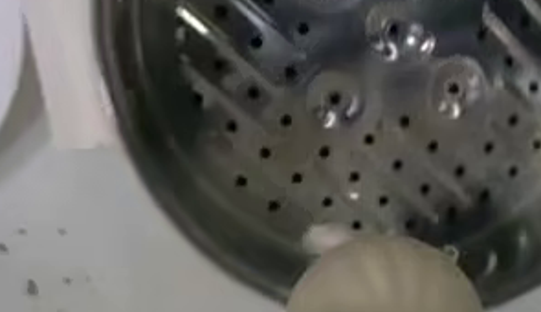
How far does the camera sit from pixel (373, 256), in cm?
22.3 cm

Depth check: which is nearer the camera, pixel (30, 87) or pixel (299, 235)?
Pixel (299, 235)

How much more distant from the viewpoint is pixel (197, 211) than pixel (406, 305), in cm?
10.0 cm

For this image, is the camera closer to pixel (39, 116) or not, when compared with pixel (237, 221)?
No

I want to know how far pixel (39, 116) is from pixel (373, 256). Report lengths in cm.
35.7 cm

